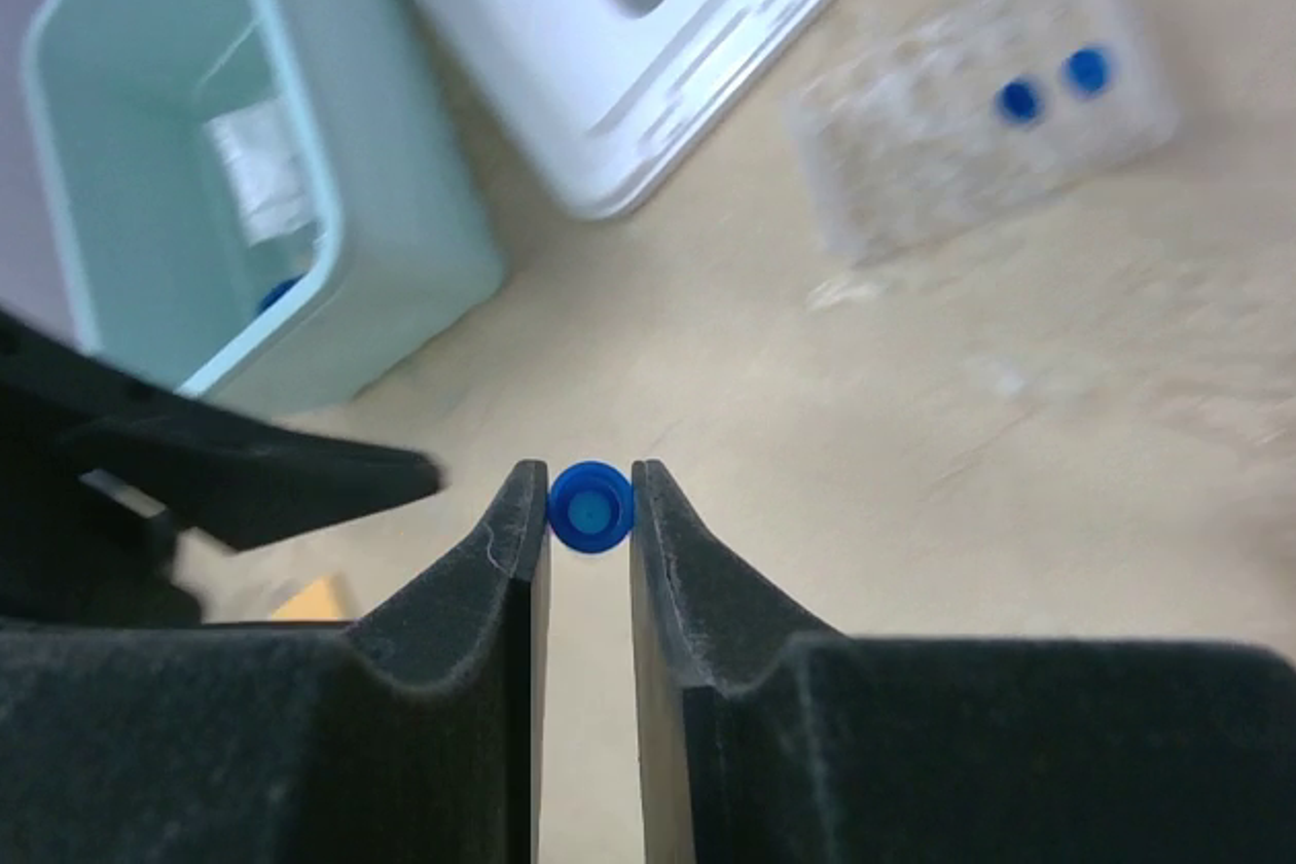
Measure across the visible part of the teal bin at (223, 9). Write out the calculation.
Actual size ≈ 23.2 cm
Edges: (52, 209), (426, 69)
Apparent size = sqrt((426 - 52)^2 + (209 - 69)^2) = 399 px
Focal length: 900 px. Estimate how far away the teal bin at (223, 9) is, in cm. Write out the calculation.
Distance = focal length * actual size / apparent size = 900 * 23.2 / 399 = 52.3 cm
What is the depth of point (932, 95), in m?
0.385
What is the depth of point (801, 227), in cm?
41.7
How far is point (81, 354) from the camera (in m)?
0.217
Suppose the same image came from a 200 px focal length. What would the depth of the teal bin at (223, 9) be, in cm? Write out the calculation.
Distance = focal length * actual size / apparent size = 200 * 23.2 / 399 = 11.6 cm
